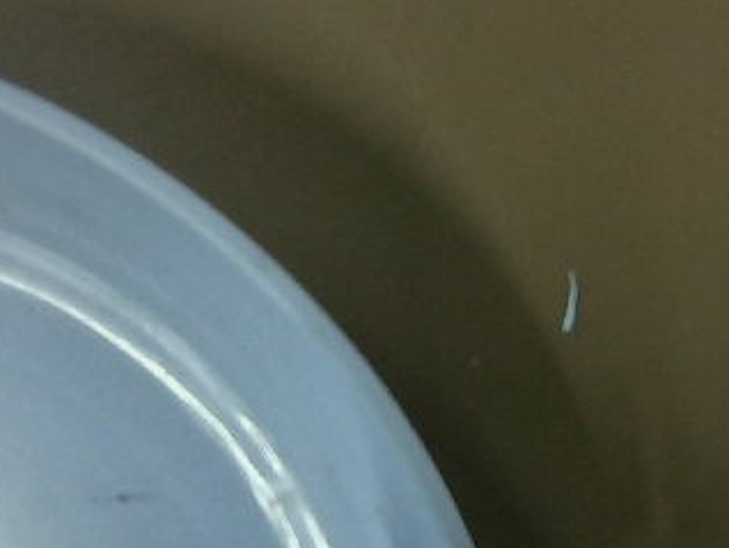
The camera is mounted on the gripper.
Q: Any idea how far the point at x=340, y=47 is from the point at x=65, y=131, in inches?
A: 1.4
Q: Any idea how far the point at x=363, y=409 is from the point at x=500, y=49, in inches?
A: 2.0
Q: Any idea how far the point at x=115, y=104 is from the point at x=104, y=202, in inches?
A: 0.6
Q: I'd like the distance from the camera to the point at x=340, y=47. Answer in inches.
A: 5.6
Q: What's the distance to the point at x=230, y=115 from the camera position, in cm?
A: 14.4
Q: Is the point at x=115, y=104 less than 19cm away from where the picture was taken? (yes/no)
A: Yes.
